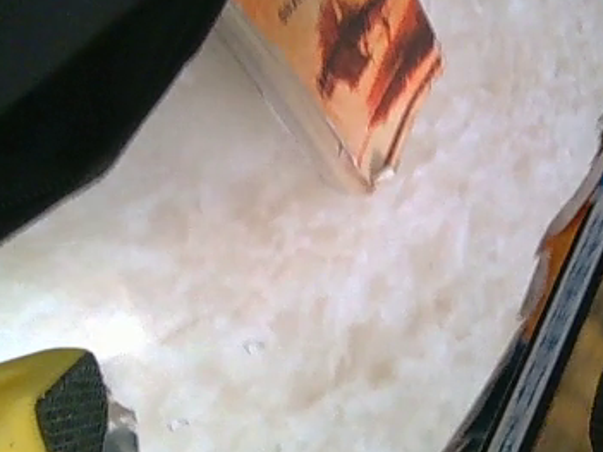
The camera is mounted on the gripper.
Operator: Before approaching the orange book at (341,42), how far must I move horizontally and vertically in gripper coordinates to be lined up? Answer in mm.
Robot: 3 to the left, 28 down
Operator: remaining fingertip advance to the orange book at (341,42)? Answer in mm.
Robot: 245
